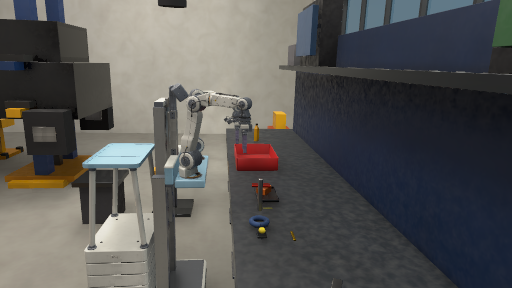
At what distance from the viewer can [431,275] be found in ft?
4.705

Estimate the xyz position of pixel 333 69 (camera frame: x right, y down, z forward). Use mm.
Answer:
(505, -485, 2215)

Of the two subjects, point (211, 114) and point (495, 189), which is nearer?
point (495, 189)

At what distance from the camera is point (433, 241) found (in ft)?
4.979

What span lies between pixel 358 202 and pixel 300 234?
2.028ft

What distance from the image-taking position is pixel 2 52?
13.918 ft

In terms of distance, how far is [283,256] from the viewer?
1.543m

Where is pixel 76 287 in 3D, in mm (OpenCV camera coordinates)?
(-1375, 1099, 2605)

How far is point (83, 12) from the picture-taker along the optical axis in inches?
294.12

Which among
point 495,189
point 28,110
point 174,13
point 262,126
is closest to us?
point 495,189

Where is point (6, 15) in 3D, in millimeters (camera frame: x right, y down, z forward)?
(-5382, -2772, 7337)

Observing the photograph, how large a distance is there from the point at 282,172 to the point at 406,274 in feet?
4.633

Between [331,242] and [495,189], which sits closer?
[495,189]

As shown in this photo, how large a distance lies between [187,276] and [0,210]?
282.3 centimetres

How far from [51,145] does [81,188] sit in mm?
1013

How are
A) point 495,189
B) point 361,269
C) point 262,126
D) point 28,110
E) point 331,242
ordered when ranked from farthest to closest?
1. point 262,126
2. point 28,110
3. point 331,242
4. point 361,269
5. point 495,189

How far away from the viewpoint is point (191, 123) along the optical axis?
6.217 feet

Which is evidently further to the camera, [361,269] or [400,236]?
[400,236]

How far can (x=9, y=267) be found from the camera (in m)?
2.826

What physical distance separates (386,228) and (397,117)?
1.979 ft

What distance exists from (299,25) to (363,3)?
7.947 ft

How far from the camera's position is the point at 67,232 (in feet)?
11.229

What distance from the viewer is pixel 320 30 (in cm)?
275.4
